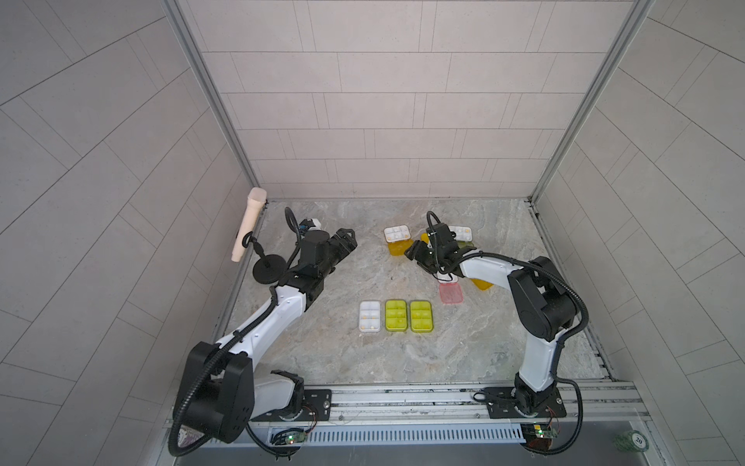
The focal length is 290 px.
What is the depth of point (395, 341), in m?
0.849
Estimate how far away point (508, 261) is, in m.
0.594
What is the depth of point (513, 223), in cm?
114.9
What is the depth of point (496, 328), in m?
0.877
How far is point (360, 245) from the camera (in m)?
1.081
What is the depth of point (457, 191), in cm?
125.1
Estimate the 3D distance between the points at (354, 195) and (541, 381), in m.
0.923
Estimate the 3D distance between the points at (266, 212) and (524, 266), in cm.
101.6
